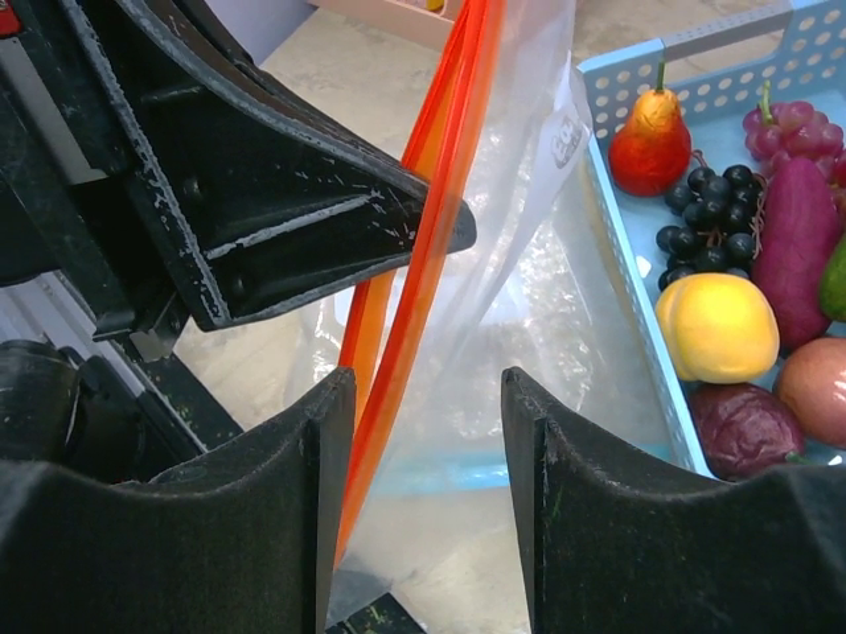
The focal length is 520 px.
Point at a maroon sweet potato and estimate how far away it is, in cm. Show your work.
Location: (803, 223)
Edges: (784, 349), (809, 160)
Size in pixels = sqrt((809 - 784)^2 + (349 - 160)^2) = 191 px
Real size: about 11.4 cm
Distance = focal length * real size / size in pixels = 520 * 11.4 / 191 = 31.0 cm
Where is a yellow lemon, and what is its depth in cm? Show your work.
Location: (715, 316)
Edges: (701, 273), (737, 382)
Size in pixels = sqrt((737 - 701)^2 + (382 - 273)^2) = 115 px
Real size: about 6.1 cm
Distance = focal length * real size / size in pixels = 520 * 6.1 / 115 = 27.6 cm
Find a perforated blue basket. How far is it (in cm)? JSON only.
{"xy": [807, 69], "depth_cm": 36.6}
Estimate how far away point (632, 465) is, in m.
0.078
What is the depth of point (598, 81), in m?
0.359
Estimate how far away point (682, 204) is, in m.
0.350
